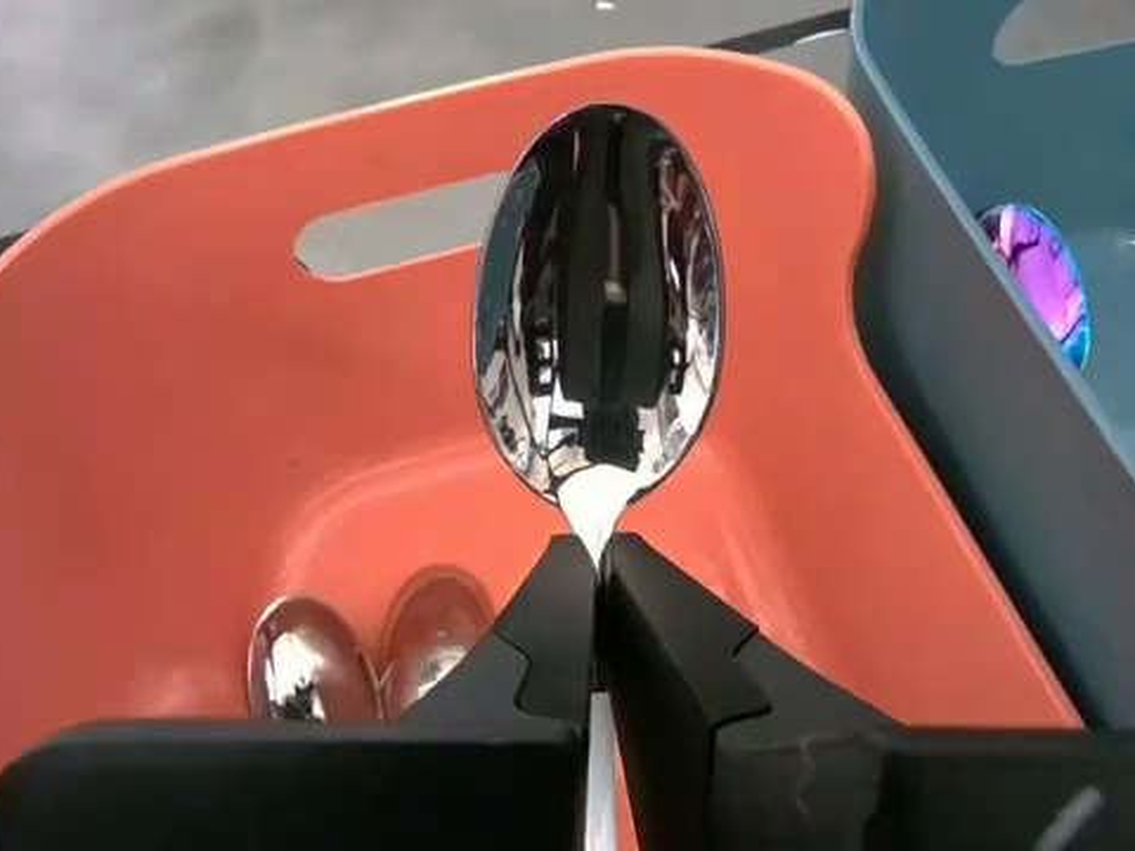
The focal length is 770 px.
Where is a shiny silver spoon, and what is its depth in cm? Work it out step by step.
Location: (599, 308)
Opposite edges: (476, 338), (722, 338)
Span in the image = 722 - 476 = 246 px
True span ≈ 3.5 cm
Distance from the camera = focal length × true span / span in the image = 770 × 3.5 / 246 = 11.0 cm
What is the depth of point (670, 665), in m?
0.07
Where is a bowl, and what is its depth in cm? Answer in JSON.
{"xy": [750, 509], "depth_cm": 22.9}
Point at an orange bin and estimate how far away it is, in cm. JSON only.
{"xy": [112, 473], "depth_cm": 18.1}
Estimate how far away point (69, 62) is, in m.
1.77
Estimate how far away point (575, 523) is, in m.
0.10
